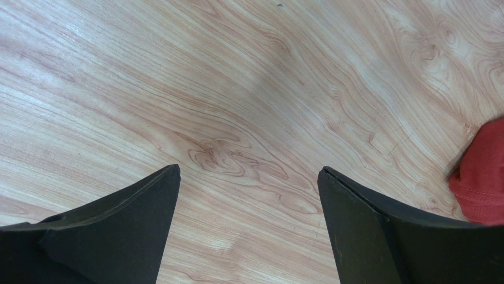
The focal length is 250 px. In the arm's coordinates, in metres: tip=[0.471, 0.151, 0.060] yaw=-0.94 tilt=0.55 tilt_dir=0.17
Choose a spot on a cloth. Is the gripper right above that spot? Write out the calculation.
Cloth: pixel (477, 180)
Where the gripper would land: (234, 144)
Error right in the image ≈ 0.213 m
Error up in the image ≈ -0.049 m
Image right, in the arm's axes = (cos(yaw), sin(yaw)) = (cos(-0.94), sin(-0.94)) = (0.590, -0.808)
Image up, in the arm's axes = (-sin(yaw), cos(yaw)) = (0.808, 0.590)
Move = error right · image right + error up · image up = 0.213 · (0.590, -0.808) + (-0.049) · (0.808, 0.590) = (0.086, -0.201) m
Goal = tip + move = (0.471, 0.151) + (0.086, -0.201) = (0.557, -0.050) m
Length of the move = √(0.086² + (-0.201)²) = 0.219 m
Lined up (within 0.02 m)? 0.219 ≥ 0.02, so no
